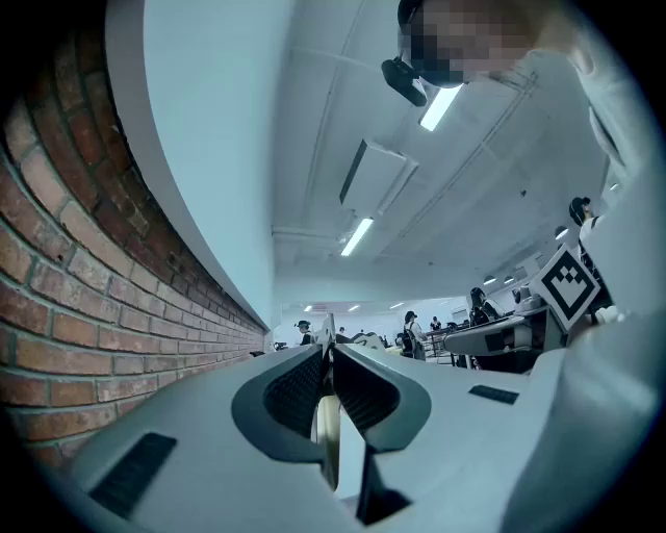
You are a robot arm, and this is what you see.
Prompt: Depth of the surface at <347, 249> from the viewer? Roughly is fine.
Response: I'd estimate 3.3 meters.

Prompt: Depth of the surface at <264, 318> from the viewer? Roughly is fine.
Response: I'd estimate 2.2 meters.

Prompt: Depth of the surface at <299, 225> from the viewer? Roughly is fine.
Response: I'd estimate 2.9 meters.

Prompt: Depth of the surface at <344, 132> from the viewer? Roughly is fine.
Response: I'd estimate 1.6 meters.

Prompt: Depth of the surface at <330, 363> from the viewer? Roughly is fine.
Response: I'd estimate 0.1 meters.

